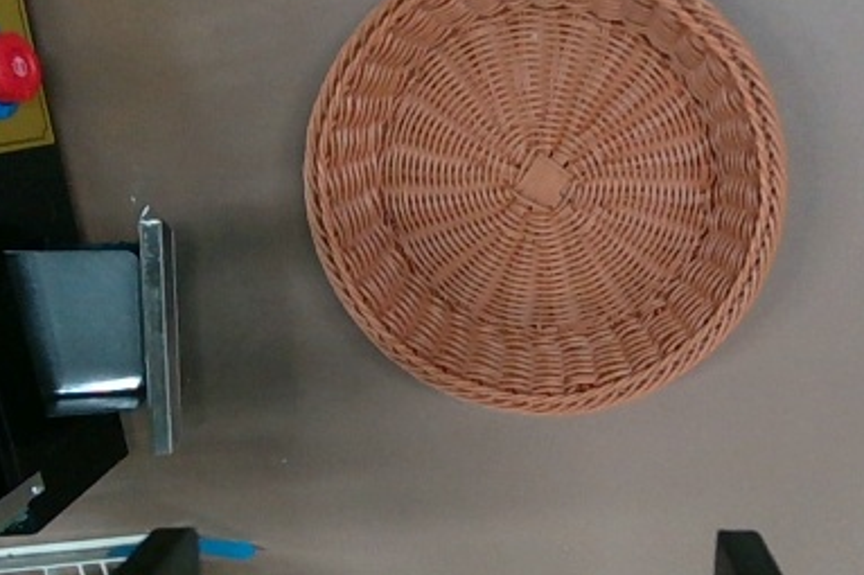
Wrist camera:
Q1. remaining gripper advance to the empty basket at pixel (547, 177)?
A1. About 41.9 cm.

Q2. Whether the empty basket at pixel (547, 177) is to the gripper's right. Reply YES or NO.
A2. YES

